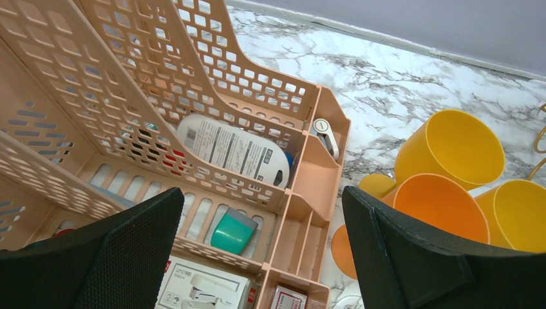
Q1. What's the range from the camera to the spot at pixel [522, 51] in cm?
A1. 58.5 cm or so.

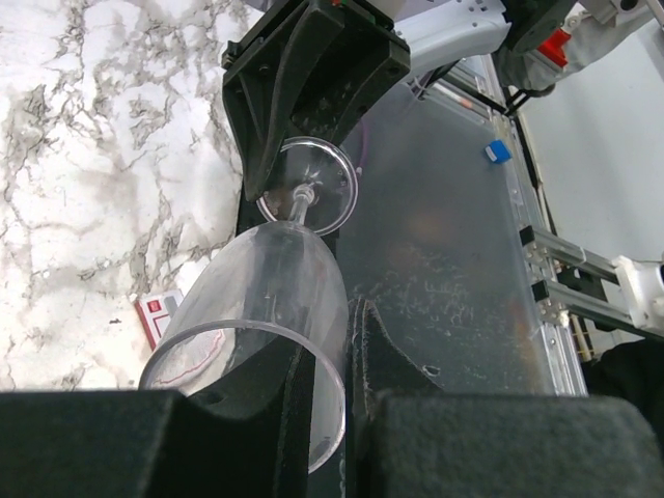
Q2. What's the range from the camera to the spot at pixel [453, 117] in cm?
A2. 86.1 cm or so.

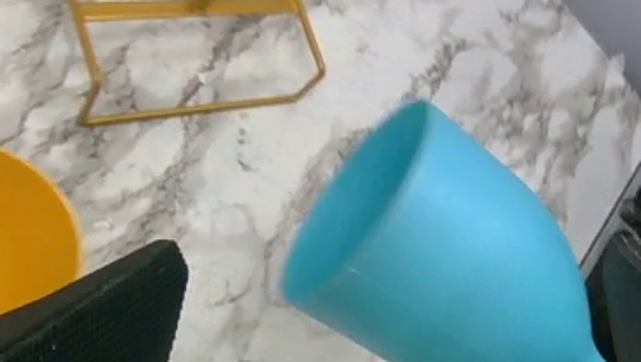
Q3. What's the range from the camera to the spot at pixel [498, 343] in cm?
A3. 24.3 cm or so.

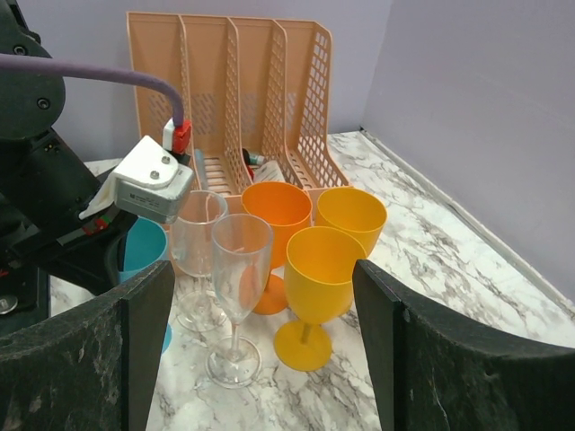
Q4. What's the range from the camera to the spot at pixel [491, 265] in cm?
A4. 67.0 cm or so.

